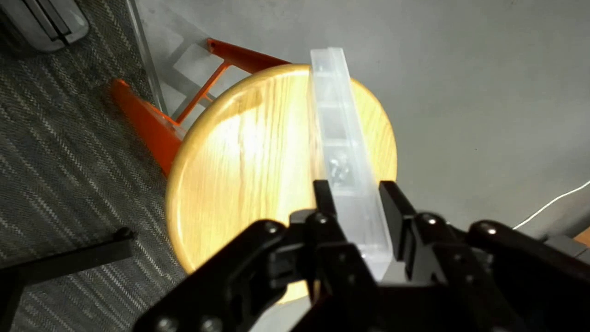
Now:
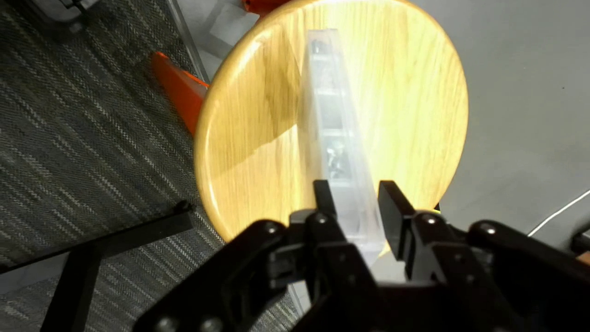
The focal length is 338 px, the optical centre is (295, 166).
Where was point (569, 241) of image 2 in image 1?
hidden
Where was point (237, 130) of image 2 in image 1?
[209, 169]
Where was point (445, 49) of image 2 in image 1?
[381, 117]
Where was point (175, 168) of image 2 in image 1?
[120, 194]
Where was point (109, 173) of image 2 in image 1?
[46, 194]
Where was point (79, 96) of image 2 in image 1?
[28, 112]
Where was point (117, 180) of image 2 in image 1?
[55, 202]
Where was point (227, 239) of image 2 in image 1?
[186, 263]
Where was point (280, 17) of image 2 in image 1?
[256, 82]
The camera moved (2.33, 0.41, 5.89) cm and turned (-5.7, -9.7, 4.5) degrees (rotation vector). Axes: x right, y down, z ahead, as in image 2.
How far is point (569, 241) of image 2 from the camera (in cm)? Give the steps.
Same point in image 1: hidden, so can't triangulate
Depth by eye ≈ 190.2 cm
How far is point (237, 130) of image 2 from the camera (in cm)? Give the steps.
Same point in image 1: (209, 169)
Lens distortion: small
Without the rotation = (209, 169) rotated by (5.7, 9.7, -4.5) degrees = (267, 140)
Disparity in x = 267 − 237 = 30 px
Pixels from centre = 267 − 295 = -28 px
Depth = (focal length × move right − pixels from centre × move ahead) ÷ disparity = (338 × 2.33 − (-28) × 5.89) ÷ 30 = (787.54 − (-164.92)) ÷ 30 = 952.46 ÷ 30 = 31.7 cm
